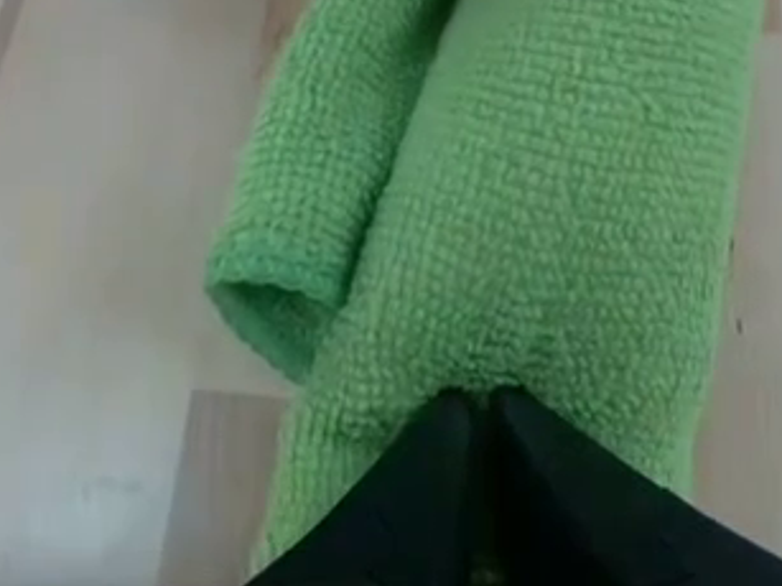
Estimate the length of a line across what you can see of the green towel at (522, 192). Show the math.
Actual size ~ 6.3 cm
Opposite edges: (245, 153), (729, 222)
Size in pixels = sqrt((729 - 245)**2 + (222 - 153)**2) = 489 px
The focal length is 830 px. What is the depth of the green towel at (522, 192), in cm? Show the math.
Distance = focal length * actual size / size in pixels = 830 * 6.3 / 489 = 10.7 cm
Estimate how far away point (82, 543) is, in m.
0.103
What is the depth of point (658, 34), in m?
0.107
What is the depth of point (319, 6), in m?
0.115
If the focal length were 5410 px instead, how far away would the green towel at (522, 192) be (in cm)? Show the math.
Distance = focal length * actual size / size in pixels = 5410 * 6.3 / 489 = 69.7 cm
